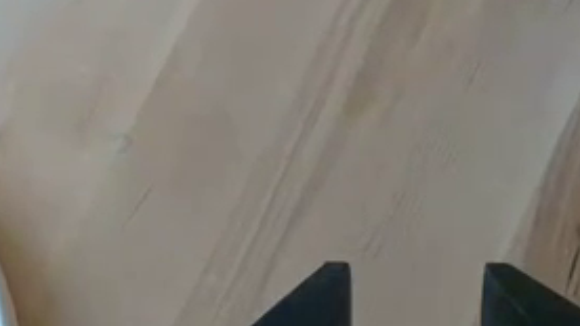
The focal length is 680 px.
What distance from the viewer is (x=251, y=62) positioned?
0.243 m

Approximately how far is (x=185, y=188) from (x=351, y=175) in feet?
0.189

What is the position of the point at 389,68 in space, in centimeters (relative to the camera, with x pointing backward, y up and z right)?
(-23.3, 3.2, 3.5)

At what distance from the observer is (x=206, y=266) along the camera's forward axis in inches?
9.21

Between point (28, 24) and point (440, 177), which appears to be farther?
point (28, 24)

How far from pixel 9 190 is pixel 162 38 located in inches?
3.00

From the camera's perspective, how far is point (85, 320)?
239 mm

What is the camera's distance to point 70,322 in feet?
0.786

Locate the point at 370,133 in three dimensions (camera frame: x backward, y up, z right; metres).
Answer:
(-0.231, 0.010, 0.028)

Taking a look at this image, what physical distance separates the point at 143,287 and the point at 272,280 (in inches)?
1.74

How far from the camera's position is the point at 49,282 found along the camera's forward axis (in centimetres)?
24.4

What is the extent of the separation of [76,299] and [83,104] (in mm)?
69

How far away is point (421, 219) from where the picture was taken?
0.223 m

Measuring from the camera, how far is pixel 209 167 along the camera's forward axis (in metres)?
0.239

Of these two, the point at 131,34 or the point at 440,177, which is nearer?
the point at 440,177

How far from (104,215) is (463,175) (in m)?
0.124

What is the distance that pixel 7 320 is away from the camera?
232mm

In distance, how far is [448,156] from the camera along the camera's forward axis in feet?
0.736

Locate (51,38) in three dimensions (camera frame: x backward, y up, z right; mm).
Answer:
(-258, 45, -86)

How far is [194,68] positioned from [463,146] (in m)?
0.098
